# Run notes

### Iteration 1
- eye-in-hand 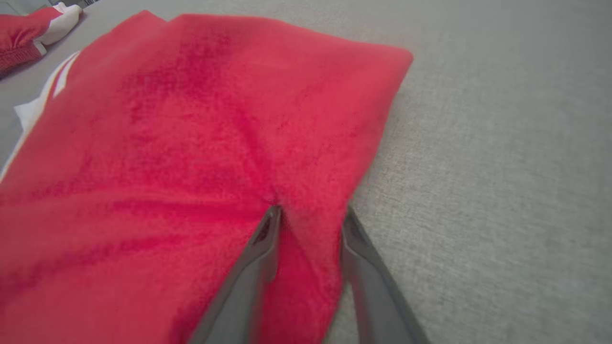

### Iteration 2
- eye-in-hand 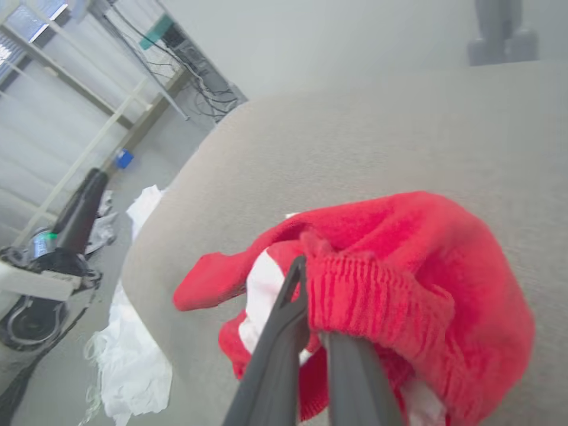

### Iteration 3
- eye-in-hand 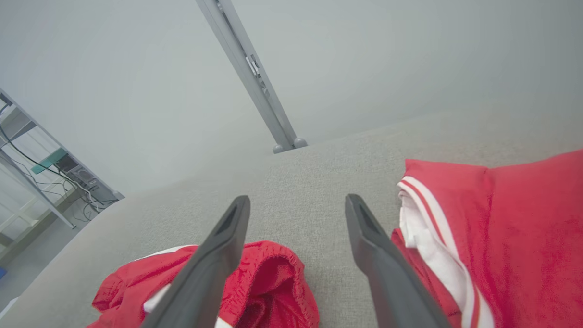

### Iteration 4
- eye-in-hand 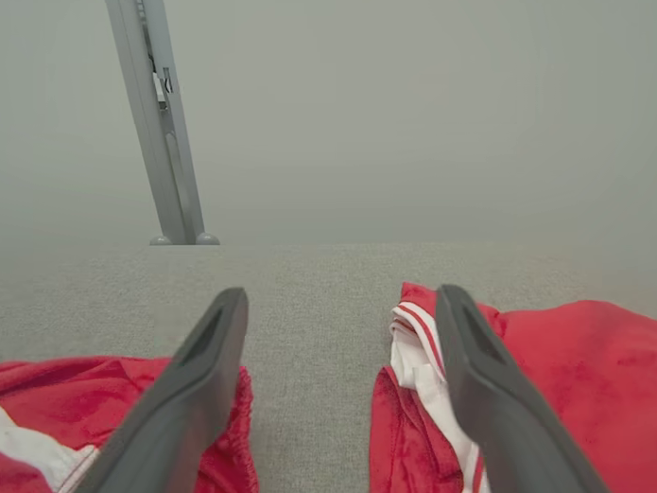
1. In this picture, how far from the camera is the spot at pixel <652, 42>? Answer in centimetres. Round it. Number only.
59
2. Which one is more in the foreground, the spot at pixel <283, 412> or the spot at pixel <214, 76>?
spot at pixel <283, 412>
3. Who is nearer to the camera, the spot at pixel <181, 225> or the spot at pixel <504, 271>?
spot at pixel <504, 271>
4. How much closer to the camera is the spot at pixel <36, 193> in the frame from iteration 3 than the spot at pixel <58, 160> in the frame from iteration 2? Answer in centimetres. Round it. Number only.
68
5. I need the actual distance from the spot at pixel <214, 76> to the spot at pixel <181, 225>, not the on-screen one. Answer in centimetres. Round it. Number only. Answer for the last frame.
25
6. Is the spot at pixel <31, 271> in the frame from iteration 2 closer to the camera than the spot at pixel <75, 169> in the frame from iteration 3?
yes
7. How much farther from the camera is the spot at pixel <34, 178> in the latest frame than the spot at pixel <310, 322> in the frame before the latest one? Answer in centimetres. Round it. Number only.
57
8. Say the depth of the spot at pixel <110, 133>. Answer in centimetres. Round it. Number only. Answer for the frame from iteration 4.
70
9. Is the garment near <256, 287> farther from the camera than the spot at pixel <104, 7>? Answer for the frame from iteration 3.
no
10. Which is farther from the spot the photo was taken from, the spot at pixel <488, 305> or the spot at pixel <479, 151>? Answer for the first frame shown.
spot at pixel <479, 151>
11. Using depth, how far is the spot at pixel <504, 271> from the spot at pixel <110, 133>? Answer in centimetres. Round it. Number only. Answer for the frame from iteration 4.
60
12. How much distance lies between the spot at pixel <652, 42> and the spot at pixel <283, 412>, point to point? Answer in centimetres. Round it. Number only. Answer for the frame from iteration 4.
66
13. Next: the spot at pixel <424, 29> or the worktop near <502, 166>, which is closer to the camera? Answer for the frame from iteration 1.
worktop near <502, 166>
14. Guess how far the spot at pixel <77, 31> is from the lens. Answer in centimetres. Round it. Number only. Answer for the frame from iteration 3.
68
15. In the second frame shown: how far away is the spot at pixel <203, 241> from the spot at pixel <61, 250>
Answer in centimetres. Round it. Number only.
19
